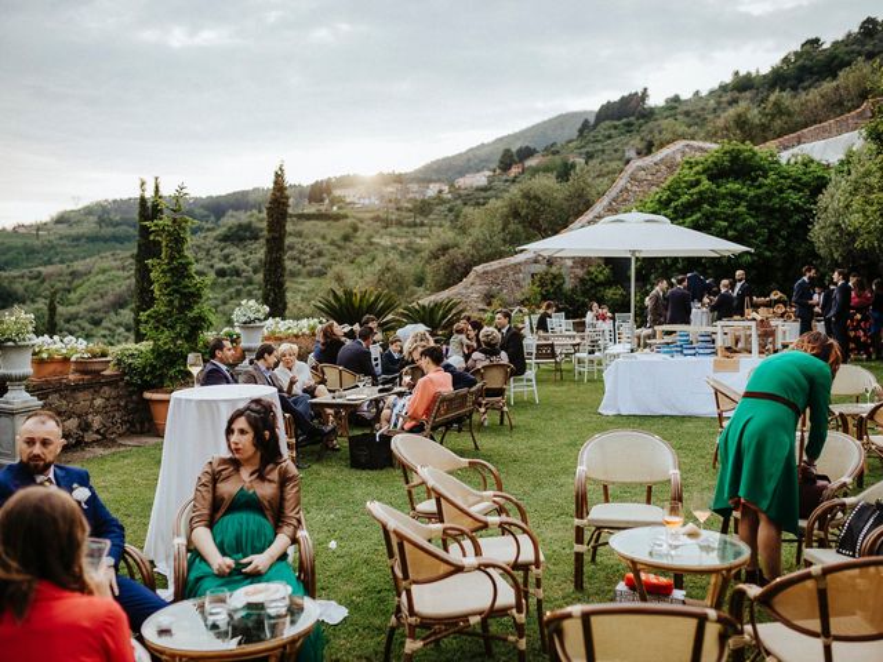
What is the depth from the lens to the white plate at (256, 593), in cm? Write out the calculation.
Opposite edges: (229, 598), (292, 590)
True span across the line of sight ≈ 23.1 cm
Span in the image = √((292 − 229)² + (598 − 590)²) = 64 px
Focal length ≈ 760 px
Depth = focal length × true span ÷ span in the image = 760 × 23.1 ÷ 64 = 274.3 cm
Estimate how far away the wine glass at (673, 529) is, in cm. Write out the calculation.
Opposite edges: (673, 499), (673, 550)
True span across the line of sight ≈ 23.9 cm
Span in the image = 550 − 499 = 51 px
Depth = focal length × true span ÷ span in the image = 760 × 23.9 ÷ 51 = 356.2 cm
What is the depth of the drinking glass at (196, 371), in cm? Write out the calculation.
Opposite edges: (195, 352), (196, 386)
True span across the line of sight ≈ 31.4 cm
Span in the image = √((196 − 195)² + (386 − 352)²) = 34 px
Depth = focal length × true span ÷ span in the image = 760 × 31.4 ÷ 34 = 701.9 cm
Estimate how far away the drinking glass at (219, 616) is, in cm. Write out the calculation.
Opposite edges: (219, 591), (222, 641)
True span across the line of sight ≈ 17.8 cm
Span in the image = √((222 − 219)² + (641 − 591)²) = 50 px
Depth = focal length × true span ÷ span in the image = 760 × 17.8 ÷ 50 = 270.6 cm
